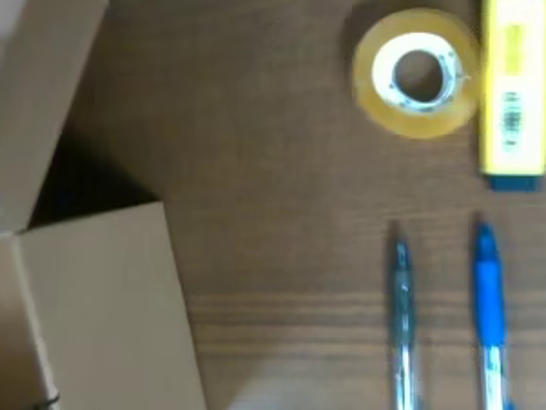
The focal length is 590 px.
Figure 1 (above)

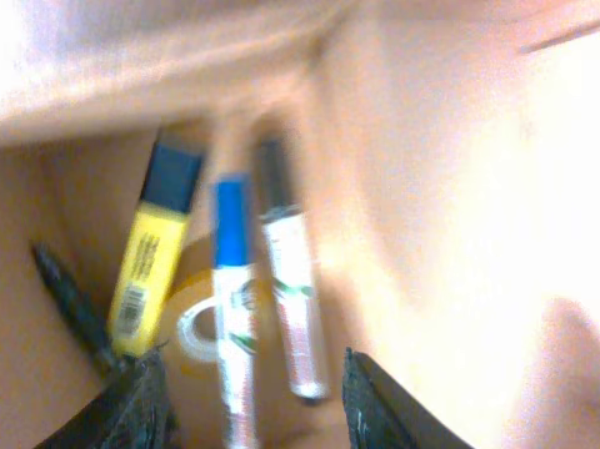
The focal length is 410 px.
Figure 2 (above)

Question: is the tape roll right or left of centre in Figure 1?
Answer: right

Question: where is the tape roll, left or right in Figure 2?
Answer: left

